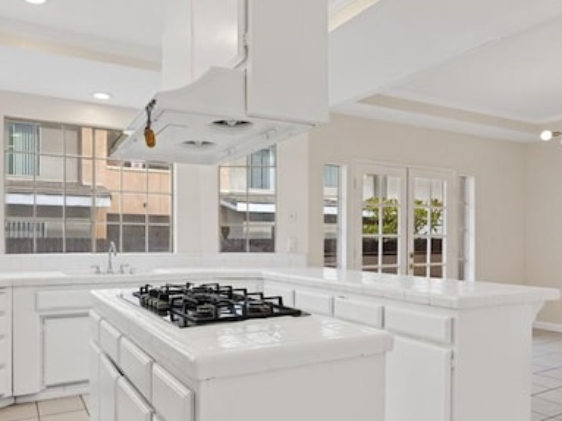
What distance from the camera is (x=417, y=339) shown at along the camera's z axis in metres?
2.49

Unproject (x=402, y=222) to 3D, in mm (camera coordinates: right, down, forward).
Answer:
(1404, 148, 5796)

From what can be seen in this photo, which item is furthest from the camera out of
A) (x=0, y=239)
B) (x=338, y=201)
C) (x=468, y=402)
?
(x=338, y=201)

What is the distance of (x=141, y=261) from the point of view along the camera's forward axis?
4.19 meters

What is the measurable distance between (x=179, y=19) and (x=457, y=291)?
1925 mm

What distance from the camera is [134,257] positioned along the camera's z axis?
13.6 feet

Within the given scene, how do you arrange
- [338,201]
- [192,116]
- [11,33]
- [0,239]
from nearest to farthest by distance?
1. [192,116]
2. [11,33]
3. [0,239]
4. [338,201]

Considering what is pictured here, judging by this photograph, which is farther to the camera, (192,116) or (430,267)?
(430,267)

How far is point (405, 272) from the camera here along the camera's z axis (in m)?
5.77

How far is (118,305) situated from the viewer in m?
1.81

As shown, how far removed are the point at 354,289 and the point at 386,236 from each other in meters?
2.94

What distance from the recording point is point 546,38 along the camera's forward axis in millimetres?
3968

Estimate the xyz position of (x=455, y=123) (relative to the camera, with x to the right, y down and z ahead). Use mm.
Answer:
(1998, -995, 5862)

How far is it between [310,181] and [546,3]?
2674mm

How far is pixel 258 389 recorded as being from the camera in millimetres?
1210

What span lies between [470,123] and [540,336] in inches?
107

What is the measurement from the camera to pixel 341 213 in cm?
533

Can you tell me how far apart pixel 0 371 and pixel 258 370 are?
2596mm

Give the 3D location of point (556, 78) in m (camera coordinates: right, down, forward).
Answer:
(2.58, -1.24, 4.91)

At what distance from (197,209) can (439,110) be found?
2.95 metres

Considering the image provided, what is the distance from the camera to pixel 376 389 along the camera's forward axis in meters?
1.41

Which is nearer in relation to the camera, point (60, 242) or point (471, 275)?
point (60, 242)

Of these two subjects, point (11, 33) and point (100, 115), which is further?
point (100, 115)
